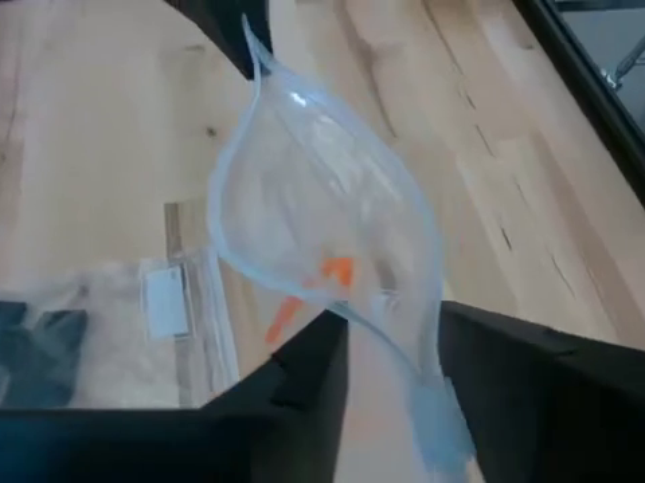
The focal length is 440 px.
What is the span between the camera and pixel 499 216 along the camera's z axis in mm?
315

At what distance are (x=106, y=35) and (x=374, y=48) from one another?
9.00 inches

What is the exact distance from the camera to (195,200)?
1.004 feet

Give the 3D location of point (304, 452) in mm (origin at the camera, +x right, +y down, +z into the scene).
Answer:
(-3, 30, 61)

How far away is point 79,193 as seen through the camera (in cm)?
30.2

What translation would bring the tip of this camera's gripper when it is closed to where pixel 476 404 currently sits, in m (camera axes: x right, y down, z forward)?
(0.011, 0.011, -0.030)

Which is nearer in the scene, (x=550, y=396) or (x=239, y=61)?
(x=550, y=396)

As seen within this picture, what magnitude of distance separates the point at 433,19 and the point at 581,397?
0.440 metres

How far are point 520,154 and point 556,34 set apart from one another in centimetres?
14.9

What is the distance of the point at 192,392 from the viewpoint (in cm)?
24.7

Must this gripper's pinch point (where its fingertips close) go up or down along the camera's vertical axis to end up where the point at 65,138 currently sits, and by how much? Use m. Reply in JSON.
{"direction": "up", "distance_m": 0.093}

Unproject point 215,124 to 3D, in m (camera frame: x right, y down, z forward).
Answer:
(-0.081, -0.090, 0.338)

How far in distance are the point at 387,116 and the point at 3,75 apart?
299 mm

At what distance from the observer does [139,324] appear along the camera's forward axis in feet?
0.864

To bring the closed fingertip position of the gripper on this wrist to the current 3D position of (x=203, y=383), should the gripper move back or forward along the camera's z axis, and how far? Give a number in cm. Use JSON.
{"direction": "forward", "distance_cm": 14.1}

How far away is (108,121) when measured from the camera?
33.4 cm

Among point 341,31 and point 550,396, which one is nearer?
point 550,396

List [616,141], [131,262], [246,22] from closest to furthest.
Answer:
[246,22] → [131,262] → [616,141]

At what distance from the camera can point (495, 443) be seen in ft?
0.224

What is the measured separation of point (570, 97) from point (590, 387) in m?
0.406

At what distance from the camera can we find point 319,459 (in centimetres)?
7.1

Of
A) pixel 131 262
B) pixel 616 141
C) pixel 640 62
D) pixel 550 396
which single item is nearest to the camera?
pixel 550 396

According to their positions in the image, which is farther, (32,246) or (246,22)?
(32,246)

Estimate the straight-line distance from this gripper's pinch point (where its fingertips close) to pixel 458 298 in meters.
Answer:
0.190

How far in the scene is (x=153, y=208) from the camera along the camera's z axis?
30.1cm

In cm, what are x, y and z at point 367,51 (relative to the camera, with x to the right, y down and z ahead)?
(4.1, -17.1, 39.0)
